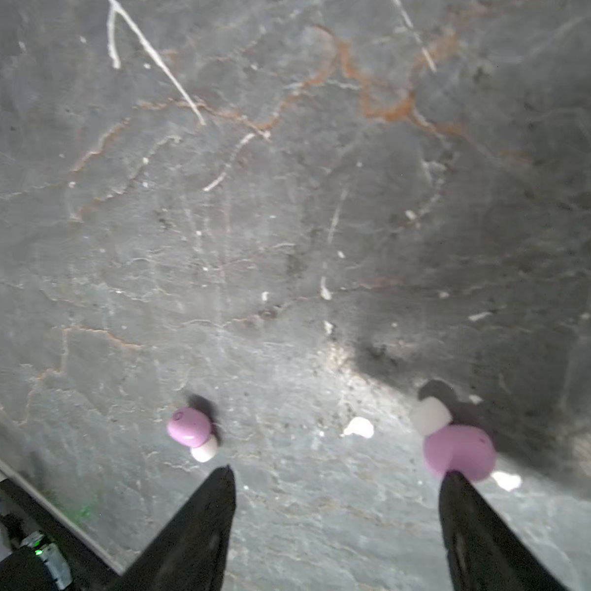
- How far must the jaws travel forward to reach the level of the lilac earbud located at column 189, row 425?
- 53 millimeters
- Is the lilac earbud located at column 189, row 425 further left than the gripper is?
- yes
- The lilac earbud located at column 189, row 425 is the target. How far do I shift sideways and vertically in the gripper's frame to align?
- 74 millimeters to the left, 35 millimeters down
